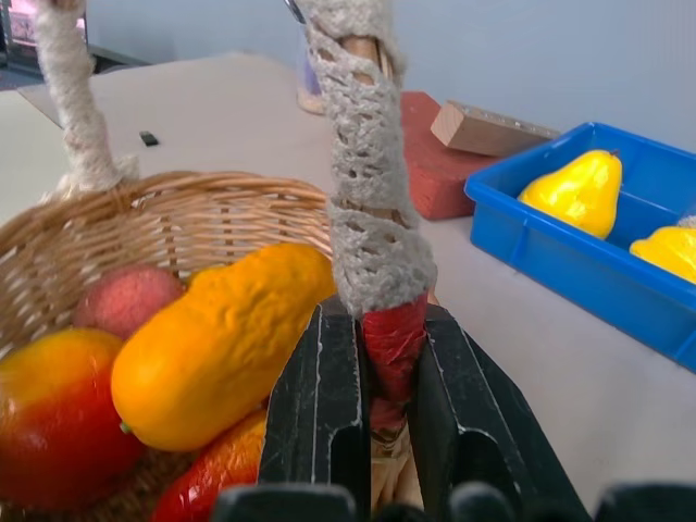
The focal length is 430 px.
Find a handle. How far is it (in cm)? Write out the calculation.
Position in the image: (394, 337)
Opposite edges: (334, 253), (423, 238)
Apparent span = √((423 - 334)² + (253 - 238)²) = 90 px
Real span ≈ 1.5 cm
Distance from the camera = focal length · real span / apparent span = 430 · 1.5 / 90 = 7.2 cm
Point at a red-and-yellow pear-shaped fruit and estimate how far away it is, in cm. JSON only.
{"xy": [49, 419], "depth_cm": 14.6}
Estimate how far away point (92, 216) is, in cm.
20.1
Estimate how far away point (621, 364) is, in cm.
28.2
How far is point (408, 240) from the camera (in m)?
0.068
